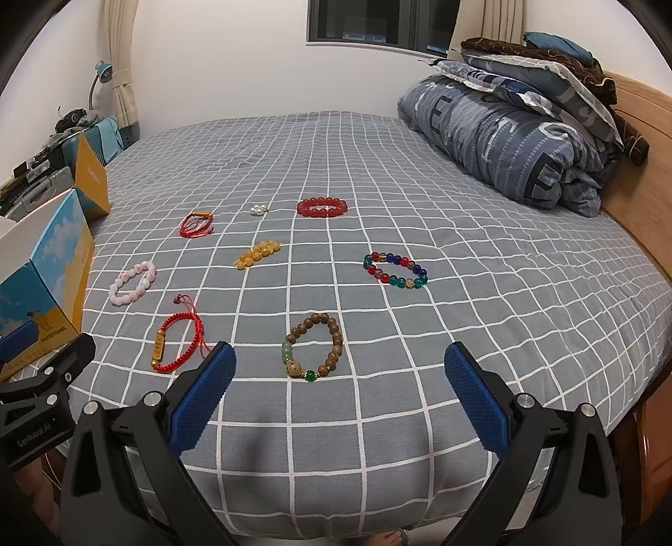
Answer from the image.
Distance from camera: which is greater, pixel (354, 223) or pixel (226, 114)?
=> pixel (226, 114)
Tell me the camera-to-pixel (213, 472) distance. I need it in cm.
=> 11.8 cm
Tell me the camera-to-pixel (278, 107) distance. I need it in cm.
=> 104.3 cm
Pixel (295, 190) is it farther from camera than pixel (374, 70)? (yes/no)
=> no
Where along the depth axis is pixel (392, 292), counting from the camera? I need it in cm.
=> 27.3 cm
